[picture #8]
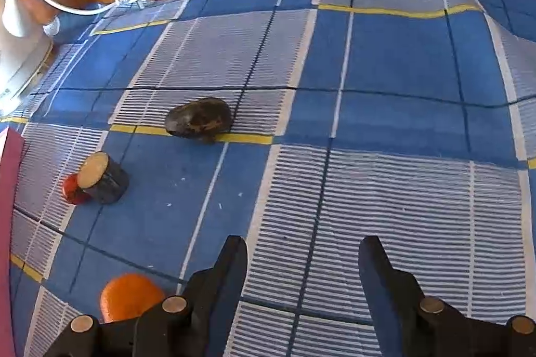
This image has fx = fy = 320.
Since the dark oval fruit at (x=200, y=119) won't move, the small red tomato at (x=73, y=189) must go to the right in the image to meet it.
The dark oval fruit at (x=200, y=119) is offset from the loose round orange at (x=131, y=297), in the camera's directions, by 2.7 cm right, 10.3 cm up and 5.9 cm forward.
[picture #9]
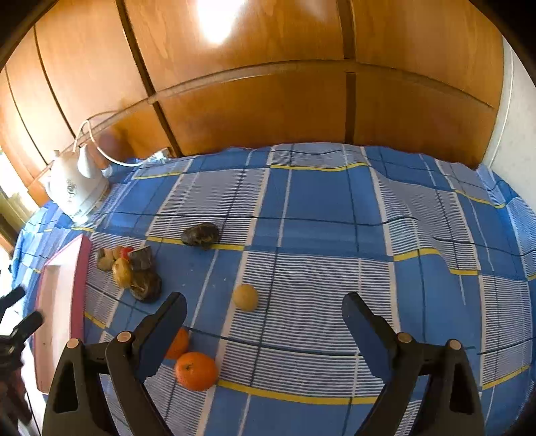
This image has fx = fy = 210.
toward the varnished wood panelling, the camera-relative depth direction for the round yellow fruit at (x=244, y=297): farther
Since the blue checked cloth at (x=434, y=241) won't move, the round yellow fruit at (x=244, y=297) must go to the right in the image to meet it.
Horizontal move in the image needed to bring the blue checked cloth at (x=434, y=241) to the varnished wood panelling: left.
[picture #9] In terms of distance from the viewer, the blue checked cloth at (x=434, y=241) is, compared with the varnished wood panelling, closer.
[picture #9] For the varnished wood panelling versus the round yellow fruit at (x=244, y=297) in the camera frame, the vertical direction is up.
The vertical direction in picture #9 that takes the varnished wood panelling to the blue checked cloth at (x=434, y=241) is down.
